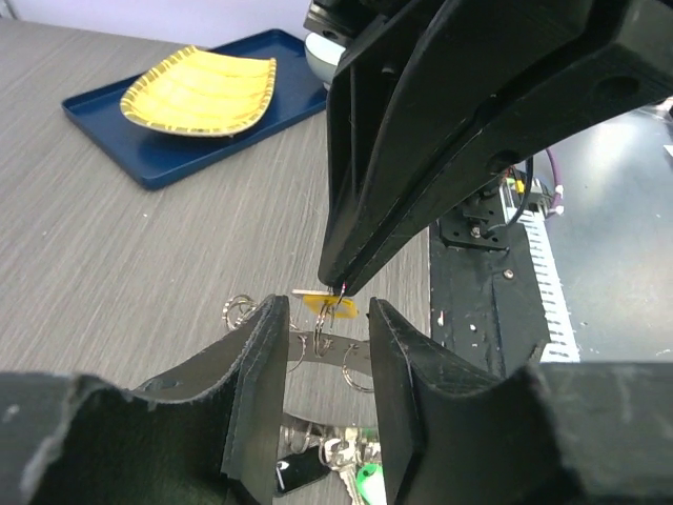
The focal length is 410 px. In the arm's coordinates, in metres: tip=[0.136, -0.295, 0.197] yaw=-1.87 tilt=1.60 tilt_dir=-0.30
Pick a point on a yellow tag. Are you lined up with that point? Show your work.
Yellow tag: at (313, 300)
Where the gripper would land, going straight down: (318, 452)
Offset right in the image ~ -0.005 m
Offset up in the image ~ 0.013 m
Image right, in the arm's axes = (cos(yaw), sin(yaw)) = (cos(-1.87), sin(-1.87)) = (-0.295, -0.956)
Image up, in the arm's axes = (-sin(yaw), cos(yaw)) = (0.956, -0.295)
Move = offset right * image right + offset up * image up = -0.005 * (-0.295, -0.956) + 0.013 * (0.956, -0.295) = (0.014, 0.001) m
New position = tip + move = (0.136, -0.295) + (0.014, 0.001) = (0.150, -0.294) m
Length of the move = sqrt(0.014**2 + 0.001**2) = 0.014 m
Lined up (within 0.02 m)? 0.014 < 0.02, so yes
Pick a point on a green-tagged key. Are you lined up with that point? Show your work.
Green-tagged key: at (370, 476)
Where the gripper would land, going straight down: (318, 452)
Offset right in the image ~ 0.036 m
Offset up in the image ~ -0.014 m
Image right, in the arm's axes = (cos(yaw), sin(yaw)) = (cos(-1.87), sin(-1.87)) = (-0.295, -0.956)
Image up, in the arm's axes = (-sin(yaw), cos(yaw)) = (0.956, -0.295)
Move = offset right * image right + offset up * image up = 0.036 * (-0.295, -0.956) + (-0.014) * (0.956, -0.295) = (-0.024, -0.030) m
New position = tip + move = (0.136, -0.295) + (-0.024, -0.030) = (0.112, -0.325) m
Length of the move = sqrt((-0.024)**2 + (-0.030)**2) = 0.038 m
Lined up (within 0.02 m)? 0.038 >= 0.02, so no
